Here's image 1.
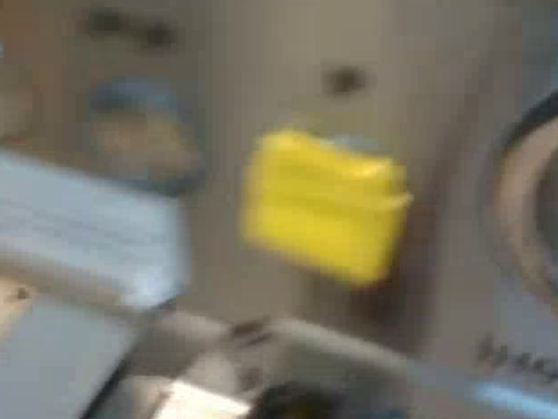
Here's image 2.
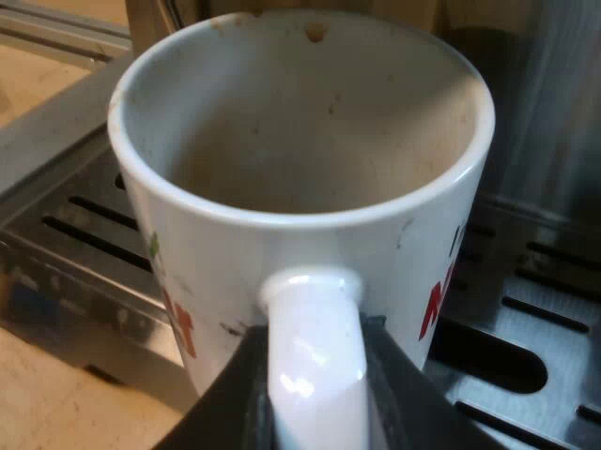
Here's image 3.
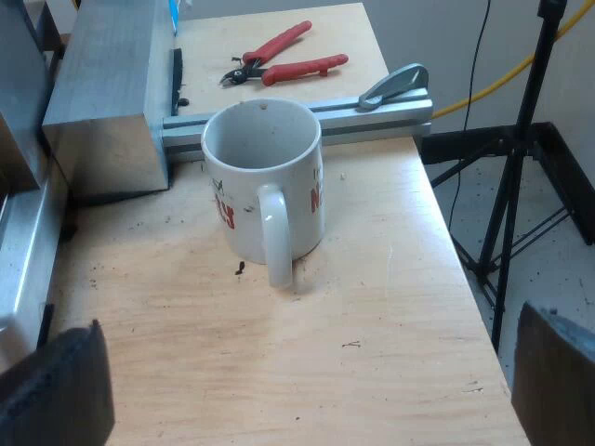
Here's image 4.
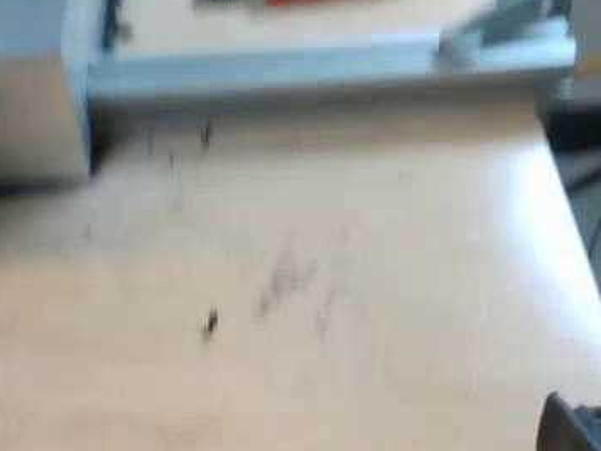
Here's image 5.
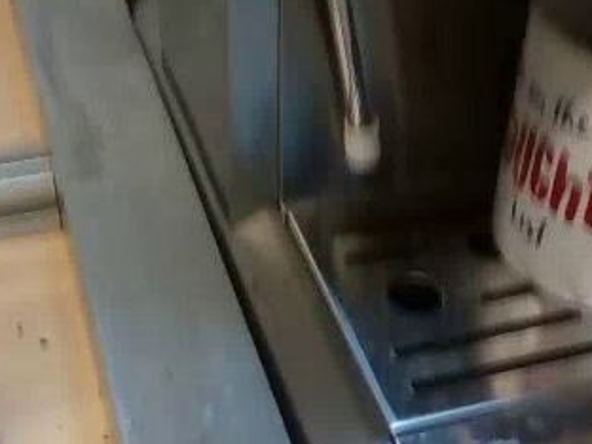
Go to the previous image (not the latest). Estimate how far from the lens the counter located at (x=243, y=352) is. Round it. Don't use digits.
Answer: forty-three centimetres
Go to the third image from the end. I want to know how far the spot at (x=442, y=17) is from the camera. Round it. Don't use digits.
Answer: one hundred thirty centimetres
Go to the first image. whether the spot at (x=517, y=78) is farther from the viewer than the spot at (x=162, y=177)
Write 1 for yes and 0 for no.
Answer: 0
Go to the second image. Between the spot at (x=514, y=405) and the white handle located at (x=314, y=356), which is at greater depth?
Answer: the spot at (x=514, y=405)
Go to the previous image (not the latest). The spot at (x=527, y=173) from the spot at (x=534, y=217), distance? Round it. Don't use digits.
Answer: three centimetres
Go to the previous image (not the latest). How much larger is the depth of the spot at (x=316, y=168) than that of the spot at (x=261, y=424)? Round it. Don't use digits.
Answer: eleven centimetres
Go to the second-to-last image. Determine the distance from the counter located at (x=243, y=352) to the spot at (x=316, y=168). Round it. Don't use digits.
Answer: twelve centimetres
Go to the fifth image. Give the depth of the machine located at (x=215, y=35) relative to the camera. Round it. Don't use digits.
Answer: forty centimetres
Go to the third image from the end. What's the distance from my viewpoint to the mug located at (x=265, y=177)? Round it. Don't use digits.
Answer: thirty-six centimetres
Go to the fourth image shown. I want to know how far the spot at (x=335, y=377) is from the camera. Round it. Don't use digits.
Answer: forty-two centimetres
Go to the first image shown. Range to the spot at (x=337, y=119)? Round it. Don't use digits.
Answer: fourteen centimetres
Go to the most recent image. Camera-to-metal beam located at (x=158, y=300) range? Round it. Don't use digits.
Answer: thirty-nine centimetres
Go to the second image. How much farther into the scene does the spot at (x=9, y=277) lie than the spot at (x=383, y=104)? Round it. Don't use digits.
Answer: seven centimetres
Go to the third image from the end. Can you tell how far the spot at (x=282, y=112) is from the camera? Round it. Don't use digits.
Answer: forty-two centimetres
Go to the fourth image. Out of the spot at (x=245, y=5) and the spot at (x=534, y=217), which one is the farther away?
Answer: the spot at (x=245, y=5)
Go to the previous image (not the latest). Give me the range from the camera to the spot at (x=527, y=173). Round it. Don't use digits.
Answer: fifty centimetres
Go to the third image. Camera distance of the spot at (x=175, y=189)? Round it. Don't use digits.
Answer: fifty centimetres
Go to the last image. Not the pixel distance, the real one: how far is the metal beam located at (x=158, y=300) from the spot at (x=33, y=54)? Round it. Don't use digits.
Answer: seventeen centimetres
